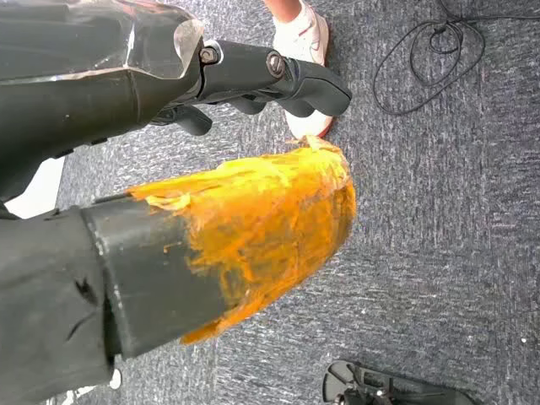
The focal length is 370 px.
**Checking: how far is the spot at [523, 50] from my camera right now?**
Looks like 526 millimeters.

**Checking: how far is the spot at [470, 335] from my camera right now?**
Somewhere near 506 millimeters.

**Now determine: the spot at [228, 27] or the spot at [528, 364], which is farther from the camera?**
The spot at [228, 27] is farther.

